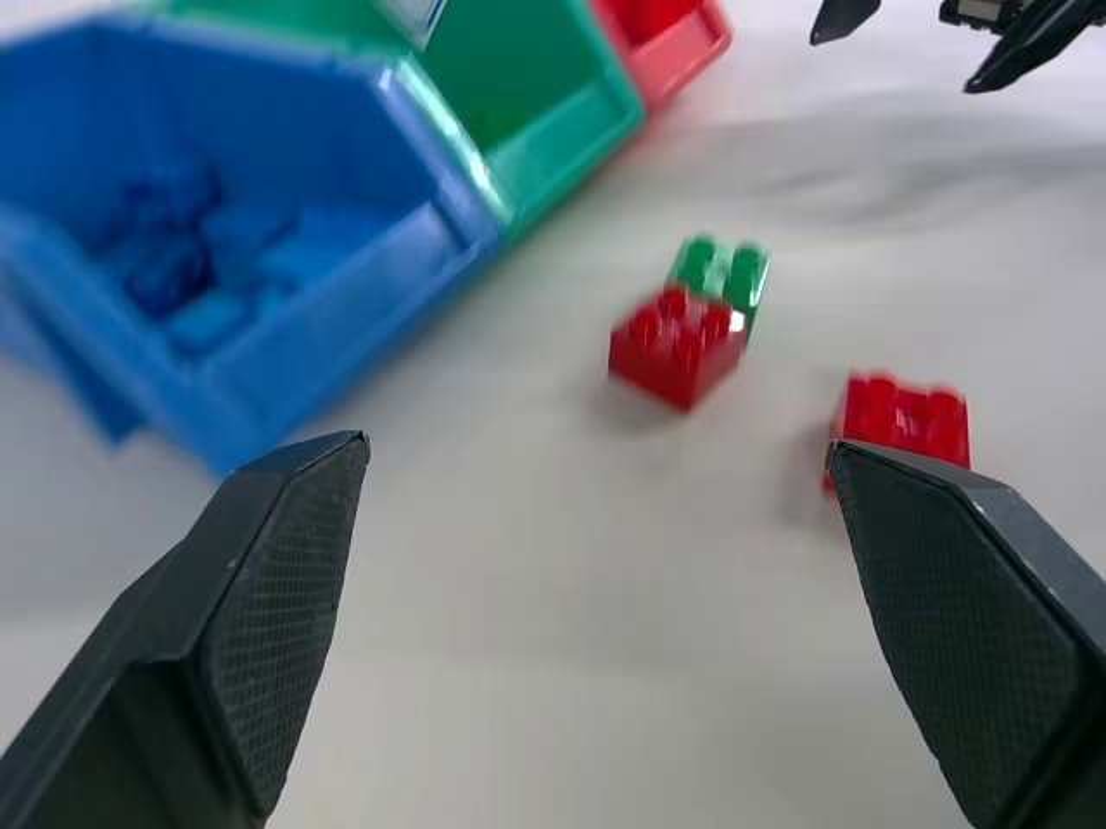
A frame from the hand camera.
### I want to know how far the red block seen at (x=882, y=410) is from the camera. Answer in cm.
approximately 18.6 cm

### For my lab report, what is the width of the small red studded plastic brick seen at (x=681, y=341)? Answer in cm.
approximately 3.8 cm

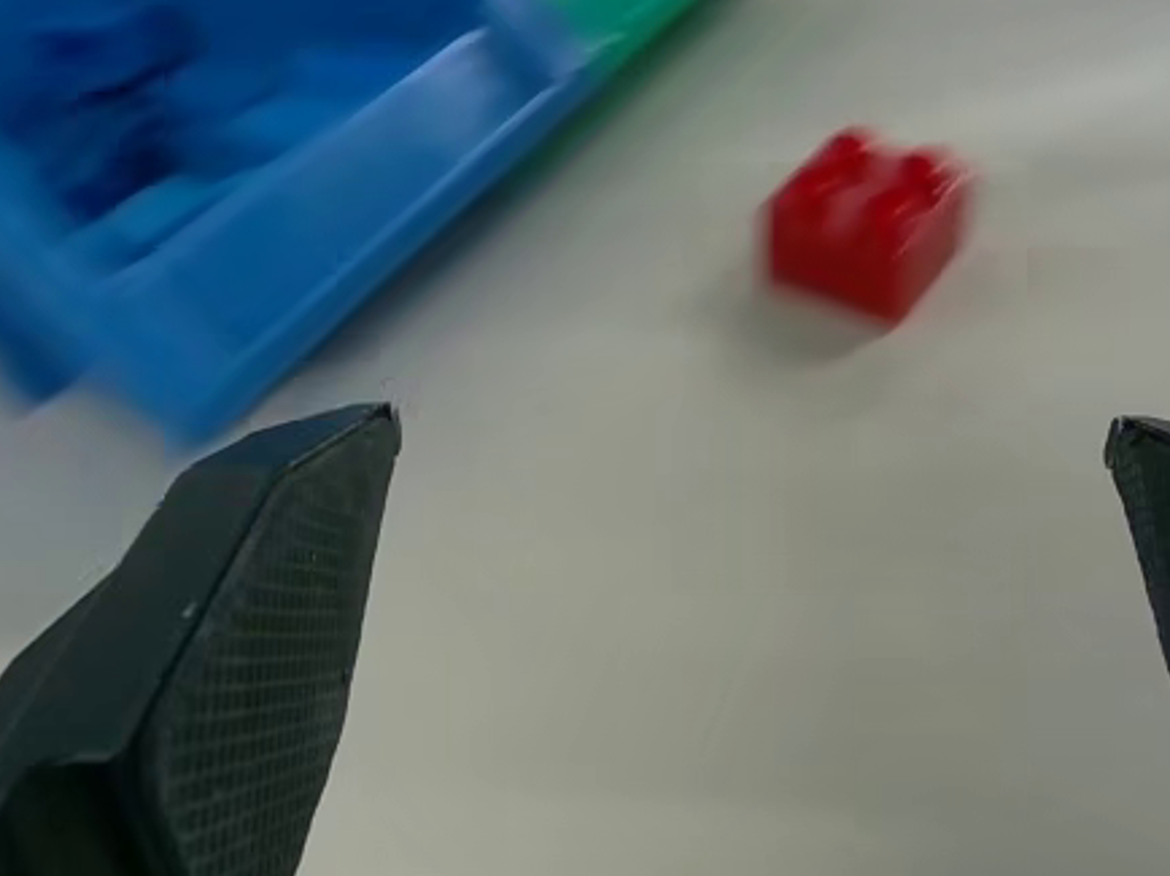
### I want to know how far the red block seen at (x=864, y=227) is from the camera. Answer in cm.
approximately 20.5 cm

### For my lab report, what is the width of the red block seen at (x=864, y=227)? Answer in cm.
approximately 3.8 cm

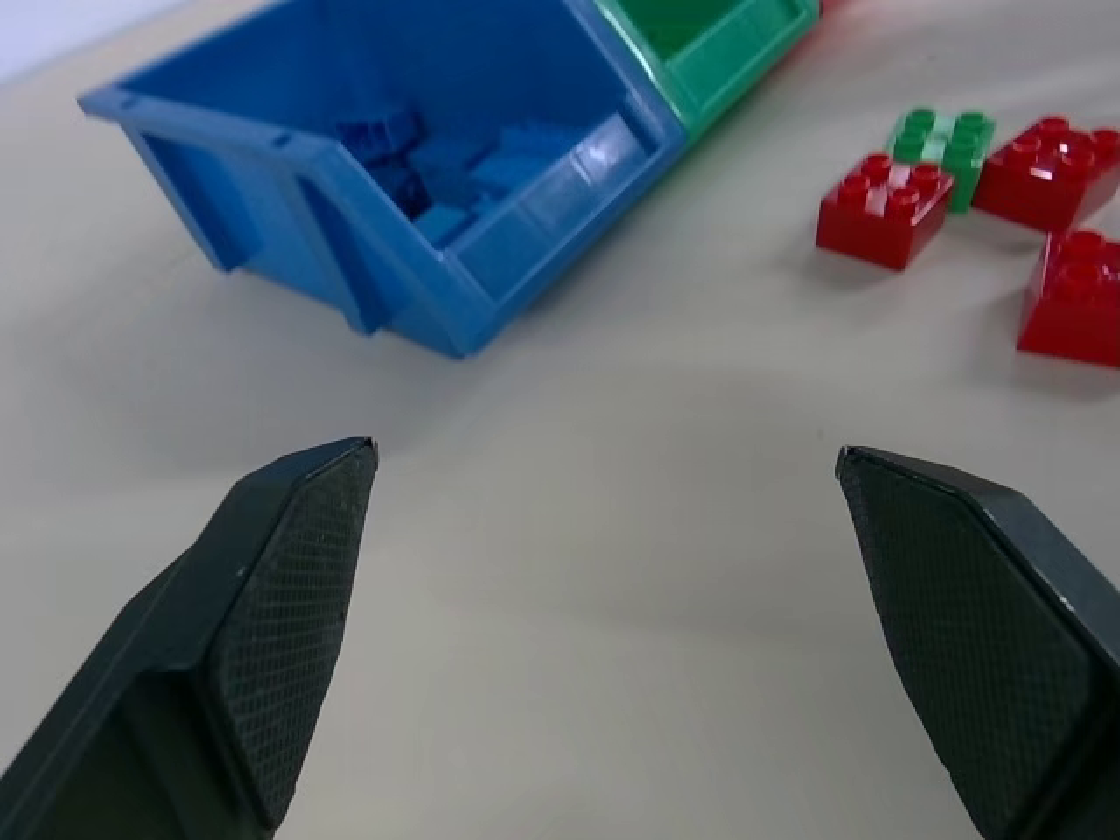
### I want to know how far the green block seen at (x=928, y=135) is from the camera. Answer in cm.
approximately 24.2 cm

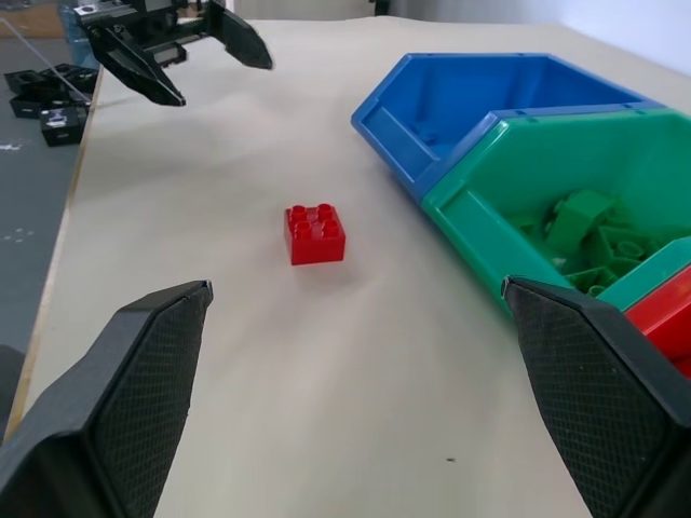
### I want to know how far the red block seen at (x=315, y=236) is from the camera. Answer in cm.
approximately 24.7 cm

